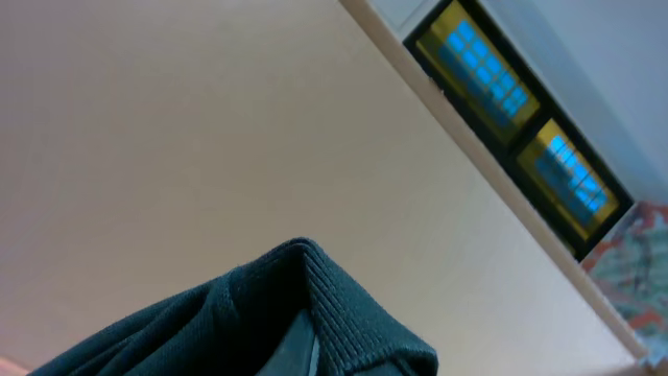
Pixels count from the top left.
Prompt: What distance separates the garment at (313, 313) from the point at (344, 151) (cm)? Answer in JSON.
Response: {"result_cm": 50.4}

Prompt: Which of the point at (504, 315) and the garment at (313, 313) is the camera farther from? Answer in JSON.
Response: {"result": "point at (504, 315)"}

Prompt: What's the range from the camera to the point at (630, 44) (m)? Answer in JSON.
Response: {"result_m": 1.719}

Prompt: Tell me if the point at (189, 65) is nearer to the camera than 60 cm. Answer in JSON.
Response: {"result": true}

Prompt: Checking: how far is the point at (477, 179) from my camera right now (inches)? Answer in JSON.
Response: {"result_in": 24.8}

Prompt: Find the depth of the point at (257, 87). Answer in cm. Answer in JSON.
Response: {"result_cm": 52.4}

